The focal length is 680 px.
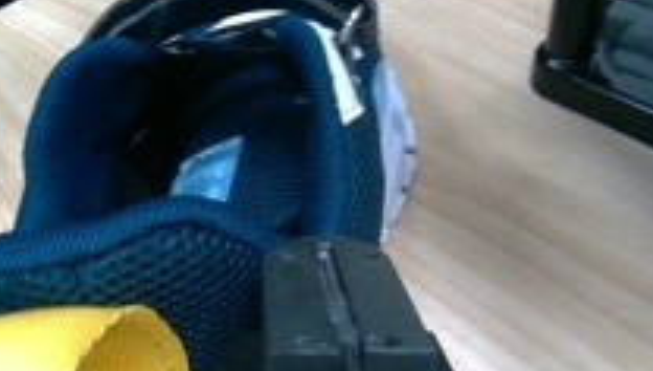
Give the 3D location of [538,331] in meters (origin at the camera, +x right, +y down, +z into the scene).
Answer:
(0.057, 0.040, 0.188)

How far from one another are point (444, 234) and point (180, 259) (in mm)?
124

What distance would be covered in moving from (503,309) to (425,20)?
147 mm

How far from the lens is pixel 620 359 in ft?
0.589

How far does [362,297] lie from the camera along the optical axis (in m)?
0.088

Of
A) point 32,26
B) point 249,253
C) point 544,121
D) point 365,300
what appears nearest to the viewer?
point 365,300

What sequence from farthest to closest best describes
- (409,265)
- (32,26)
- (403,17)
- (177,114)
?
(32,26) > (403,17) > (409,265) > (177,114)

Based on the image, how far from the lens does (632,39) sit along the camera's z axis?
0.824 ft

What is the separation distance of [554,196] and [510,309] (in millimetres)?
46

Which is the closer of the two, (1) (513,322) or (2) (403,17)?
(1) (513,322)

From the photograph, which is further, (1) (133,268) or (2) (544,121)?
(2) (544,121)

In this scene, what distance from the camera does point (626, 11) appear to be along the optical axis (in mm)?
263

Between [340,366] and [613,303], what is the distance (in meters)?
0.139

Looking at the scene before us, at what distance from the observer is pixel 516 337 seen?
0.615 ft

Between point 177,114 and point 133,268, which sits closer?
point 133,268

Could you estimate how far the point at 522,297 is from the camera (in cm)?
19.7

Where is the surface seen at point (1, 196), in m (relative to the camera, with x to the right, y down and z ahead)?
(-0.127, 0.004, 0.256)

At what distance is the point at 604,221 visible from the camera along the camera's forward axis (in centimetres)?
21.3

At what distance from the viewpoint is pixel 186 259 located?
0.351 ft

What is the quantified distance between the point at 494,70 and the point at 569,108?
1.34 inches

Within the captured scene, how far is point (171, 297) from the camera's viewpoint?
0.110 metres

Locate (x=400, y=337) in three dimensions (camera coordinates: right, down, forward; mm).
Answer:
(8, 17, 78)

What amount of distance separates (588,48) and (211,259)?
0.182 m
